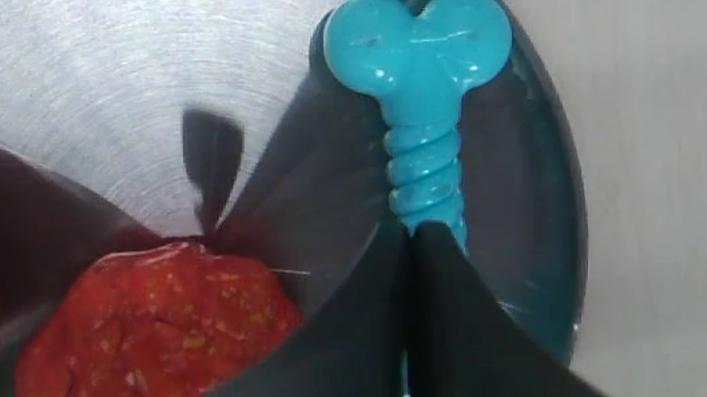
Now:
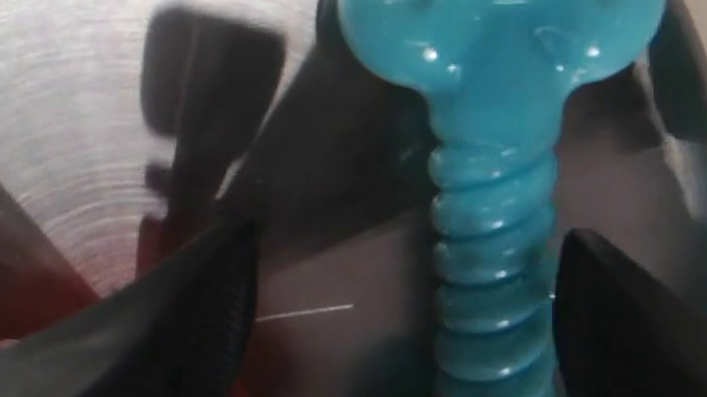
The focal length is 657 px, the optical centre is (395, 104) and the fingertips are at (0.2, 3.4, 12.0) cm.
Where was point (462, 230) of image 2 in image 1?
[405, 177]
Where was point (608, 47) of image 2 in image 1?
[481, 65]
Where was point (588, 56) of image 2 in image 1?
[471, 71]
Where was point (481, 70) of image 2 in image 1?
[409, 80]
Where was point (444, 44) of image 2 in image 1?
[386, 66]
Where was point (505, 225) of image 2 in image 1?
[430, 172]
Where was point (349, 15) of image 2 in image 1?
[329, 52]
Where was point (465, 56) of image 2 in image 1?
[399, 73]
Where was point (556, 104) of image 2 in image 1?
[456, 100]
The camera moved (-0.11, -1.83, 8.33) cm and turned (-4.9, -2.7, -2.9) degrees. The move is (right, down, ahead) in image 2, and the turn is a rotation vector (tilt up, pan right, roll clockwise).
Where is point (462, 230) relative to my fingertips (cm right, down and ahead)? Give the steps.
In image 1: (405, 177)
Lens distortion: small
Corrected for the turn = (405, 177) rotated by (4.9, 2.7, 2.9) degrees = (434, 122)
Parallax in y = 122 - 230 = -108 px
Pixels from centre = 122 - 104 = 18 px
Depth = (focal length * move down - pixels from centre * move ahead) / parallax = (657 * (-1.83) - 18 * 8.33) / (-108) = (-1202.31 - 149.94) / (-108) = -1352.25 / (-108) = 12.5 cm
Right of the camera = (x - centre x) * depth / focal length = (462 - 395) * 12.5 / 657 = 1.3 cm
Down from the camera = (y - centre y) * depth / focal length = (230 - 104) * 12.5 / 657 = 2.4 cm
Offset = (right, down, depth) - fingertips = (1.3, 2.4, 12.5) - (0.2, 3.4, 12.0) = (1.1, -1.0, 0.5) cm
Between the fingers? maybe
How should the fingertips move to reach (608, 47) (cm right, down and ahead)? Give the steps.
In image 1: (481, 65)
Lens distortion: small
Corrected for the turn = (481, 65) rotated by (4.9, 2.7, 2.9) degrees = (517, 13)
Parallax in x = 517 - 608 = -91 px
Pixels from centre = 517 - 395 = 122 px
Depth = (focal length * move right - pixels from centre * move ahead) / parallax = (657 * (-0.11) - 122 * 8.33) / (-91) = (-72.27 - 1016.26) / (-91) = -1088.53 / (-91) = 12.0 cm
Right of the camera = (x - centre x) * depth / focal length = (608 - 395) * 12.0 / 657 = 3.9 cm
Down from the camera = (y - centre y) * depth / focal length = (47 - 104) * 12.0 / 657 = -1.0 cm
Offset = (right, down, depth) - fingertips = (3.9, -1.0, 12.0) - (0.2, 3.4, 12.0) = (3.7, -4.4, 0.0) cm
Between the fingers? no
